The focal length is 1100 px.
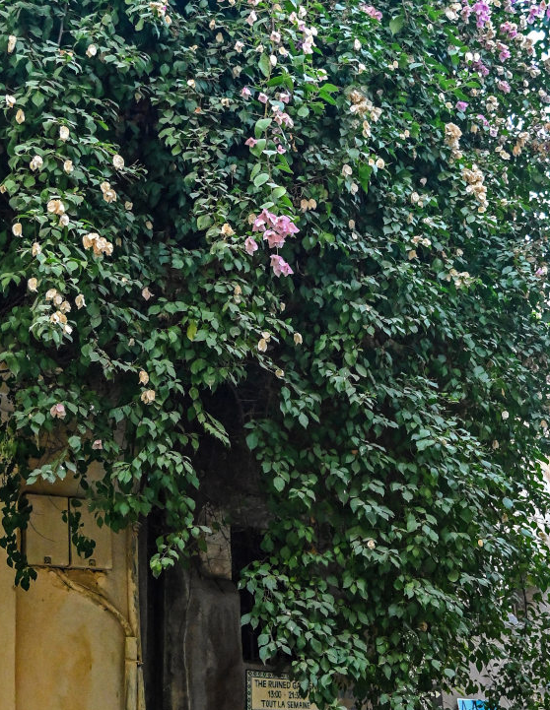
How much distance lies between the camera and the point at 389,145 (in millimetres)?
6184

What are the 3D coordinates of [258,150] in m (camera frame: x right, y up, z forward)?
(-0.08, 0.98, 5.27)

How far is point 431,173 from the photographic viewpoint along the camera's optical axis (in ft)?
21.7

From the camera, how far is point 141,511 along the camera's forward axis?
5243 millimetres

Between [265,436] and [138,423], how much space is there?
2.94 feet

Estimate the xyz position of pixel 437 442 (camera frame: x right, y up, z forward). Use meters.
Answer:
(0.83, -0.45, 5.65)

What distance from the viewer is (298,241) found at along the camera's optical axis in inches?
234

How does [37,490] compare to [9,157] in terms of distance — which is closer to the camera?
[9,157]

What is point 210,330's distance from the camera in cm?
525

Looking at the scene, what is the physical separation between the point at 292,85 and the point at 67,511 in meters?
2.69

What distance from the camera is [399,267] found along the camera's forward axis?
19.3 ft

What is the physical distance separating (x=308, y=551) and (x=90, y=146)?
242 centimetres

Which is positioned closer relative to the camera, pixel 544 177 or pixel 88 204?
pixel 88 204

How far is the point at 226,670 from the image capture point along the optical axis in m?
7.42

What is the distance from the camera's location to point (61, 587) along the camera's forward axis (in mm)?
6428

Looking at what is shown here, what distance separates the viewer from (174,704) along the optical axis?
710 centimetres

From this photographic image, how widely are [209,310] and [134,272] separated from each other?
0.45 meters

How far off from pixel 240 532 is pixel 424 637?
8.16 feet

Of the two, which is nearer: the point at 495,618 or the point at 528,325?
the point at 495,618

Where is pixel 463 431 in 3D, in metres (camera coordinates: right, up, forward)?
(1.01, -0.41, 5.92)

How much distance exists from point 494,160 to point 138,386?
118 inches
